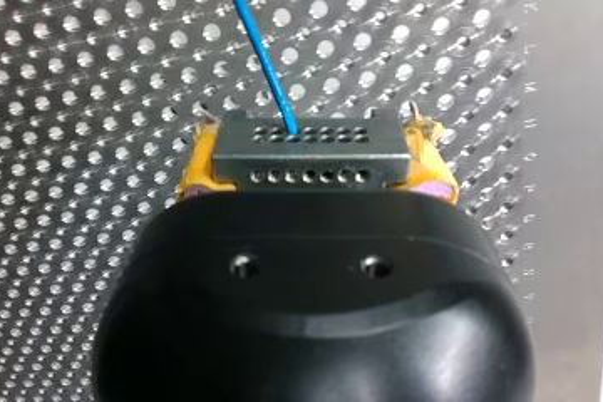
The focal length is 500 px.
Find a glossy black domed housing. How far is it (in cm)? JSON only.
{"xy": [324, 297], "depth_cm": 7.3}
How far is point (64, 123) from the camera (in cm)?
32.1
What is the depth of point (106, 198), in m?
0.34
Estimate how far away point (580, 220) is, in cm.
30.0
